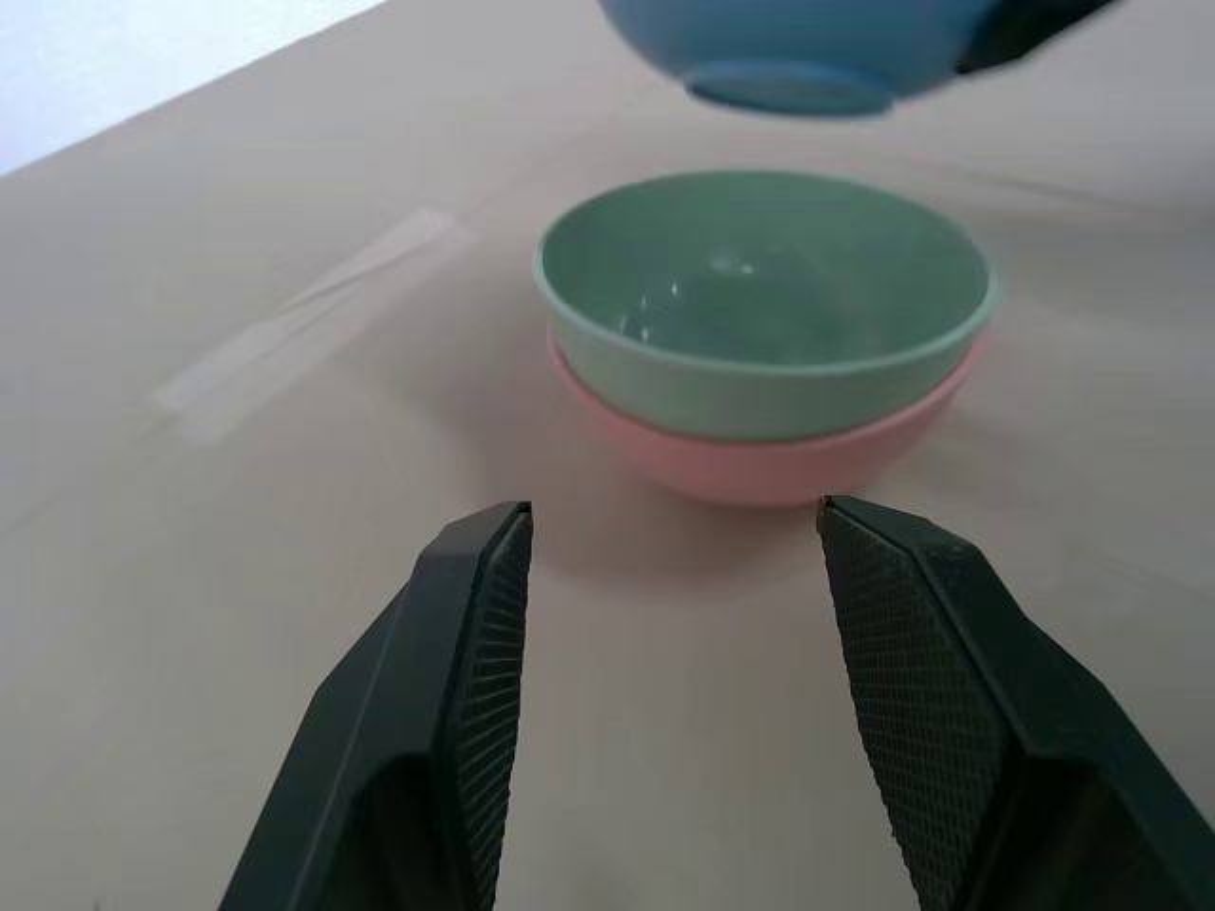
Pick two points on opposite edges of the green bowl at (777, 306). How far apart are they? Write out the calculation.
Actual span ≈ 12.1 cm
Edges: (551, 306), (993, 306)
Span in pixels = 993 - 551 = 442 px
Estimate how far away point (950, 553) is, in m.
0.076
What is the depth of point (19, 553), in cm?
28.9
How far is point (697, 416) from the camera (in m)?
0.194
